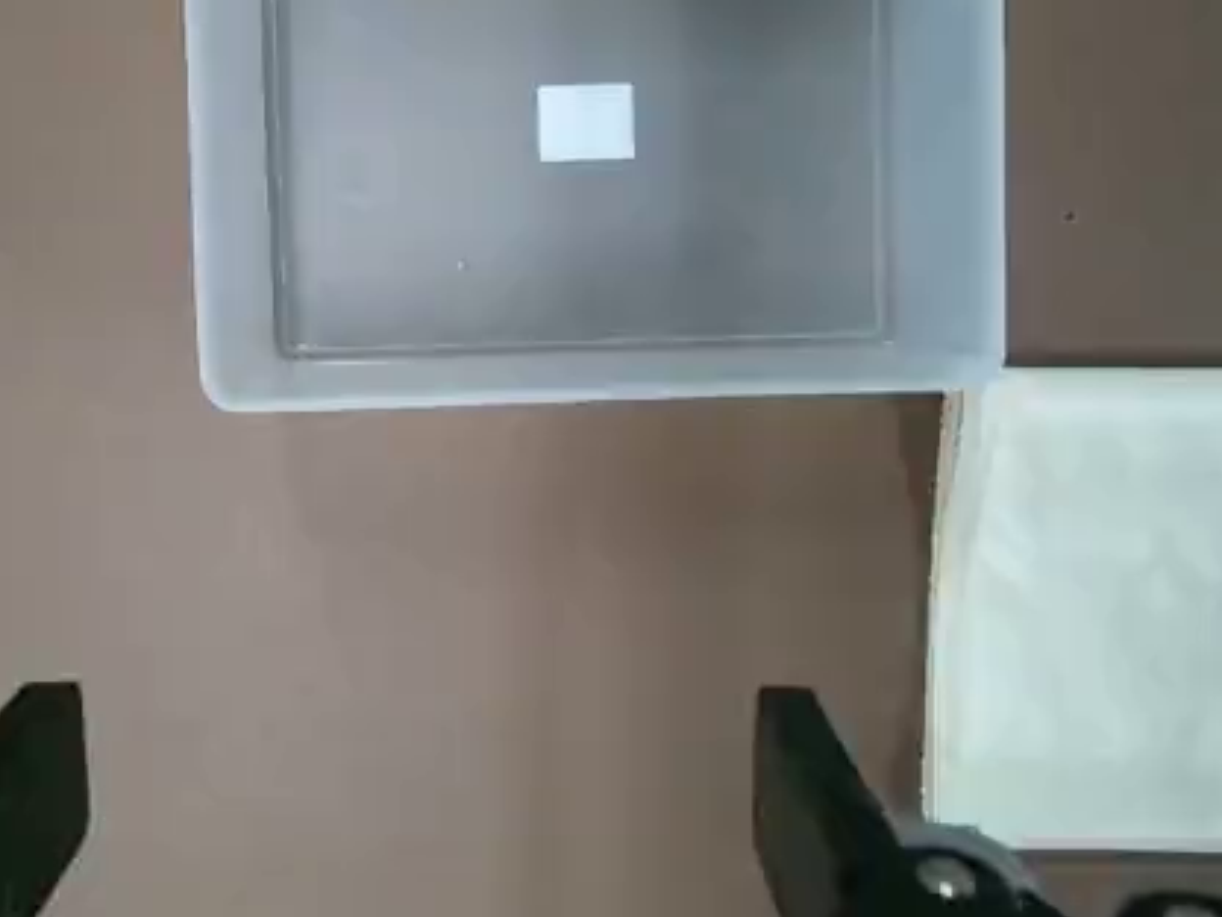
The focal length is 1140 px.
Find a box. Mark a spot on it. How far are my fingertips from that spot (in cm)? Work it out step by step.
Where the fingertips would meet: at (426, 703), depth ≈ 15.6 cm
Box: at (224, 113), depth ≈ 47.6 cm
Ahead = object depth - fingertip depth = 47.6 - 15.6 = 32.0 cm
Right of the fingertips ≈ -10.1 cm
Down from the fingertips ≈ -14.3 cm
Distance = √(ahead² + right² + down²) = √(32.0² + (-10.1)² + (-14.3)²) = 36.5 cm
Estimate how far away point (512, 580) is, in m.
0.562
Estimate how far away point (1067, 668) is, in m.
0.558
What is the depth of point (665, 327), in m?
0.558
